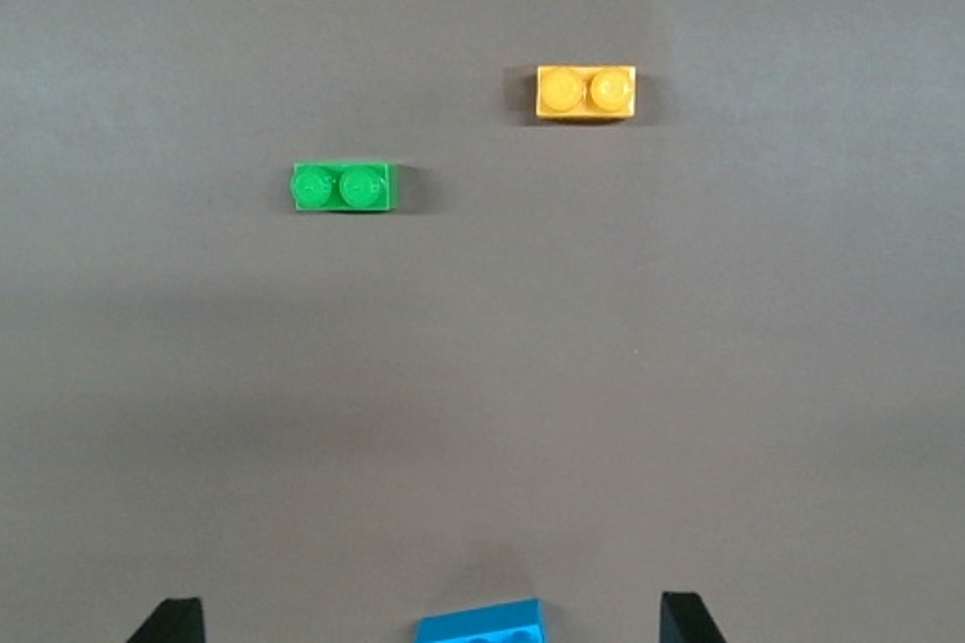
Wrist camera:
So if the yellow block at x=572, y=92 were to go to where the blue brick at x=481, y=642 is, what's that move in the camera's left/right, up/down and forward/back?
5.8 cm to the left, 37.6 cm down and 6.9 cm forward.
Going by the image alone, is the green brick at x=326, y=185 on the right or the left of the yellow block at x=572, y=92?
Left.
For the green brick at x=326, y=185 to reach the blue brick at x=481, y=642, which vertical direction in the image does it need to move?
Down.
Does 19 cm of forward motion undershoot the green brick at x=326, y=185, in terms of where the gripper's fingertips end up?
Yes.
